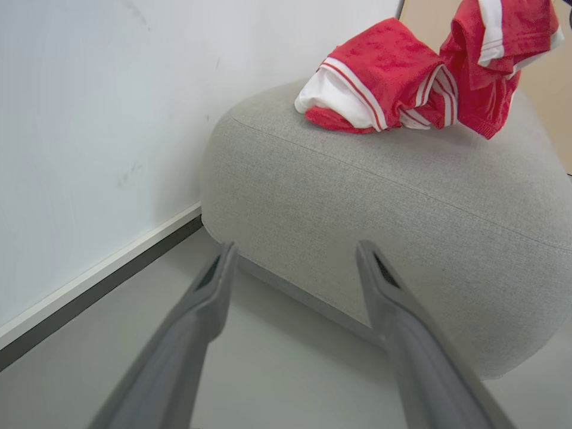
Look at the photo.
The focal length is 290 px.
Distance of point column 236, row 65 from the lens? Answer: It's about 60.3 centimetres away.
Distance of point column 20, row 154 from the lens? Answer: It's about 33.7 centimetres away.
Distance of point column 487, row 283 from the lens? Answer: It's about 31.8 centimetres away.
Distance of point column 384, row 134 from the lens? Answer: It's about 39.0 centimetres away.
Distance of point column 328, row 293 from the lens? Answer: It's about 43.7 centimetres away.
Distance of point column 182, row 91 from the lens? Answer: It's about 51.0 centimetres away.
